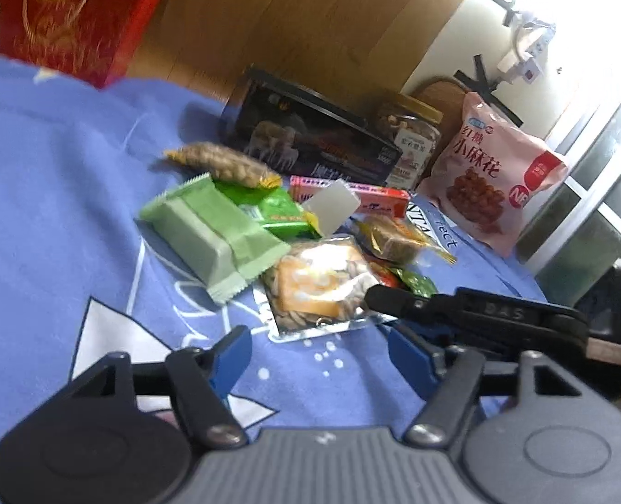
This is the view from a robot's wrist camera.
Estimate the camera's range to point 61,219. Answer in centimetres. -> I'd say 16.4 cm.
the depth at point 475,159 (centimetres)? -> It's about 53.5 cm away.
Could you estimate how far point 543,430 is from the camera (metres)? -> Its depth is about 0.051 m.
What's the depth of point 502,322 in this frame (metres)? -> The depth is 0.155 m.
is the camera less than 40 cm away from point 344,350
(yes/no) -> yes
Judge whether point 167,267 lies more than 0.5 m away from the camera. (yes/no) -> no
